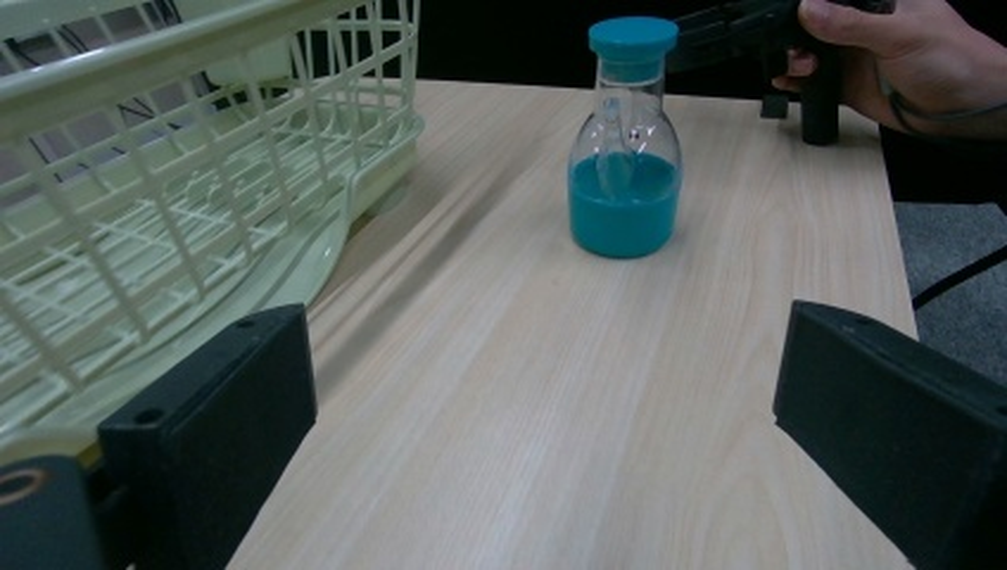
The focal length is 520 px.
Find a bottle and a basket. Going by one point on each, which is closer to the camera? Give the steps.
Bottle: at (623, 172), depth ≈ 27.4 cm
Basket: at (157, 248), depth ≈ 31.4 cm
Depths: 27.4 < 31.4
Closer: bottle
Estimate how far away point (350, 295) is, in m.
0.302
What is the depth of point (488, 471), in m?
0.209
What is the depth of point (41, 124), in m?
0.158
